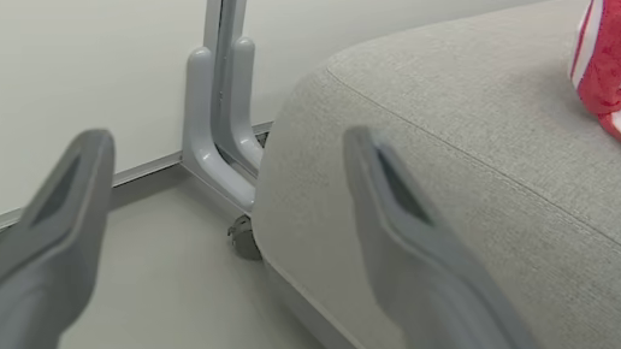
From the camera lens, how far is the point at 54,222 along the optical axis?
0.080 m

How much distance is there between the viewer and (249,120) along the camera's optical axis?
3.032ft

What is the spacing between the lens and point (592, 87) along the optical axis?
1.520 feet

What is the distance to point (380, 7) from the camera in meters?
1.036

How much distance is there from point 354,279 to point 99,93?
0.390 m

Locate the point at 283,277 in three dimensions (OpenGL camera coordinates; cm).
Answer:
(-3.0, -11.1, -66.2)

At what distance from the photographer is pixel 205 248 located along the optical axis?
82.9 centimetres

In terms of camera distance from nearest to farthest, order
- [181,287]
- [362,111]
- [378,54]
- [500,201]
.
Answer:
[500,201] → [362,111] → [378,54] → [181,287]

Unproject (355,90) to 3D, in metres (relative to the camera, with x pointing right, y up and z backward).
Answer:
(0.042, 0.078, -0.544)

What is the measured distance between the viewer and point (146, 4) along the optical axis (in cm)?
68.7

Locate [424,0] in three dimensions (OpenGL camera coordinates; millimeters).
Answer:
(219, 335, -1120)

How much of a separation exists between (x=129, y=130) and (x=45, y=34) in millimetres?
192

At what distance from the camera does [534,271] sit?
424 millimetres

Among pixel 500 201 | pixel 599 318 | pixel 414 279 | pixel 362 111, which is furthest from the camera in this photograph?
pixel 362 111

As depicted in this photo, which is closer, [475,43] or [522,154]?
[522,154]

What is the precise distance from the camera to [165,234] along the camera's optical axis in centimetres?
83.9

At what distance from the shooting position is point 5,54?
59.0cm

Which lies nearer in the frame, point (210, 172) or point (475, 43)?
point (475, 43)

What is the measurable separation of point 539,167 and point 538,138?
31mm

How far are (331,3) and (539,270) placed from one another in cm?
63.0

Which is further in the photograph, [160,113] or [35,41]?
[160,113]

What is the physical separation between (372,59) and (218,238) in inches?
15.46

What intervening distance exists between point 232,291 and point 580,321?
0.461 metres
